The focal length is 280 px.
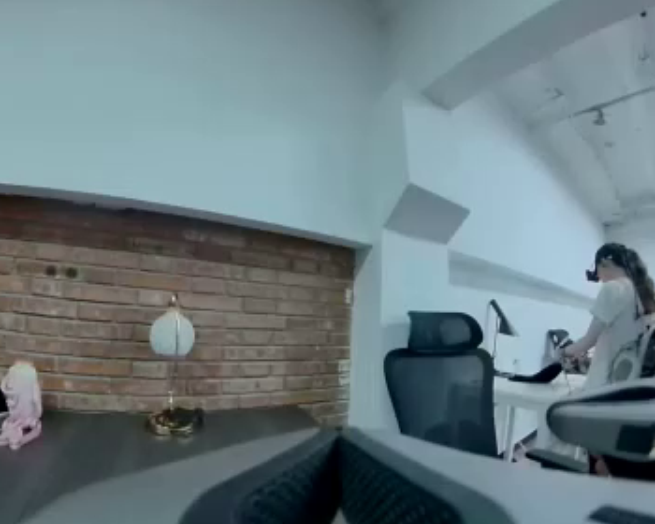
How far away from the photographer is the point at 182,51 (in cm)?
87.9

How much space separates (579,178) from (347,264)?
3.887 m

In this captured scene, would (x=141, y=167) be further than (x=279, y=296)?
No

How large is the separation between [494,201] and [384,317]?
4.099 feet

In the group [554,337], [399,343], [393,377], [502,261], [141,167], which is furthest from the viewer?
[554,337]

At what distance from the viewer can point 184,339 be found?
77.4cm

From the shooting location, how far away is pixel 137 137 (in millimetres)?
776

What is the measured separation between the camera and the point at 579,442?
12.8 centimetres

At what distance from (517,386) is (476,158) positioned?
139.4 centimetres

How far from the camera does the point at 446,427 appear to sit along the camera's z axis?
86.2cm

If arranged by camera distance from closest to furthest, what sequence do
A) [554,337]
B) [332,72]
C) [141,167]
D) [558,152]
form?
[141,167], [332,72], [554,337], [558,152]

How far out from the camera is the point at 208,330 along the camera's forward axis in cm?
92.5

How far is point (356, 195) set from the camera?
1158 millimetres

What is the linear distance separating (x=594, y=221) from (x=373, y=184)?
15.060 feet

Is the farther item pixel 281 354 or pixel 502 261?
pixel 502 261

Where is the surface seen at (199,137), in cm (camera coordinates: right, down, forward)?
(-42.6, -41.9, 87.5)

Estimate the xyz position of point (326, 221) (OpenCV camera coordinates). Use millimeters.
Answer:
(-4, -153, 1064)

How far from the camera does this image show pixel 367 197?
118.2 centimetres

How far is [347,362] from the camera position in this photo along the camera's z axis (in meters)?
1.167

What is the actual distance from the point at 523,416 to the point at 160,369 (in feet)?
8.228

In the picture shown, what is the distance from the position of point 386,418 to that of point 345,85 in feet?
4.829

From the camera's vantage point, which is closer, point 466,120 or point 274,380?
point 274,380

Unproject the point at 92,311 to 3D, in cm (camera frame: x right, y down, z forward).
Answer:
(-75.2, 14.2, 75.3)
